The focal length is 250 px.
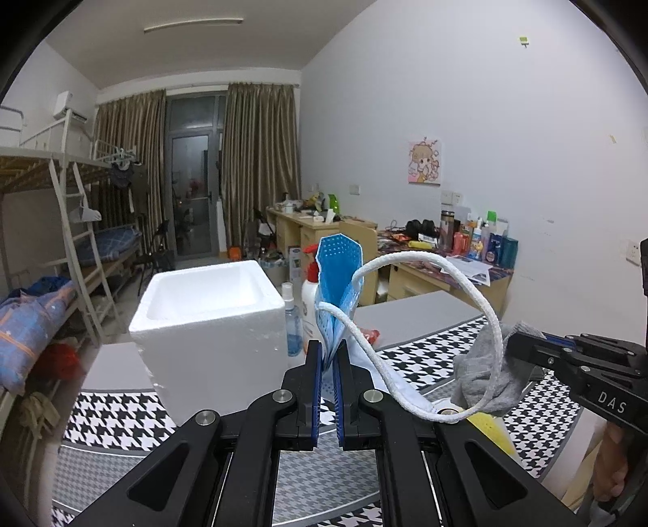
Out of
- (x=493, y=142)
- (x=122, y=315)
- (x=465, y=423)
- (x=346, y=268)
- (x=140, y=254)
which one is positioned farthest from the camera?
(x=140, y=254)

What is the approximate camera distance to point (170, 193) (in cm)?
301.5

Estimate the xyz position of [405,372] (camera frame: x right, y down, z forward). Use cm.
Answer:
(13.3, 15.1, 38.6)

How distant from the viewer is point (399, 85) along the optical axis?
1.418 m

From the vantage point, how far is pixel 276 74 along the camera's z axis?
287.3 centimetres

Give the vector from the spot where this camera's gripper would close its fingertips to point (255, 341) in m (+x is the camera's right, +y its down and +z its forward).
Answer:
(-0.075, 0.029, 0.123)

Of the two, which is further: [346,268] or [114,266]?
[114,266]

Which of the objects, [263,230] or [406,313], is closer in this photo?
[406,313]

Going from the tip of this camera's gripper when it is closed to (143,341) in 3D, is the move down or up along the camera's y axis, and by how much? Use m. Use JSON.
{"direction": "down", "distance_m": 0.024}

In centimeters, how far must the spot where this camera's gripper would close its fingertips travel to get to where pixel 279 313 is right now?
13.4

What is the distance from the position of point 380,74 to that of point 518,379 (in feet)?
7.744

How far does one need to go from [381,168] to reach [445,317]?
5.457 ft

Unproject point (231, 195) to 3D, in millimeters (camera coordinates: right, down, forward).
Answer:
(-1378, -1264, 3304)

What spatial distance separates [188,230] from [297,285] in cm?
212.1

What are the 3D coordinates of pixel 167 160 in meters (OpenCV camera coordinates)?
(-2.349, -1.801, 2.827)

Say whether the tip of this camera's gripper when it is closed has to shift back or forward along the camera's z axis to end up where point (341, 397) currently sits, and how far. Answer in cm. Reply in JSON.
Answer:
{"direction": "back", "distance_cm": 4.8}

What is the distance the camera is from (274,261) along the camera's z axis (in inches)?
100.02

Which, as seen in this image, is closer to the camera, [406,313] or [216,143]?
[406,313]

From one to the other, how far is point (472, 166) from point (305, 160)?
275.3 centimetres

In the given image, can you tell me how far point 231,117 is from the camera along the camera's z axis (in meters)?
2.890

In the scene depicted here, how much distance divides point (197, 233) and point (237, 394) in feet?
12.480

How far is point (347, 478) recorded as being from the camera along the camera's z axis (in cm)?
21.2

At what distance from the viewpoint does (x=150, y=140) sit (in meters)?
2.448

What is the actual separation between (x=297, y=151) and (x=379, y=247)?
3.058m

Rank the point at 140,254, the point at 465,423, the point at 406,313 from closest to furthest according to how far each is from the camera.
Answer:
the point at 465,423 → the point at 406,313 → the point at 140,254

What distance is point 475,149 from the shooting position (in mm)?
1061

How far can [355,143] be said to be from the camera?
213.0 cm
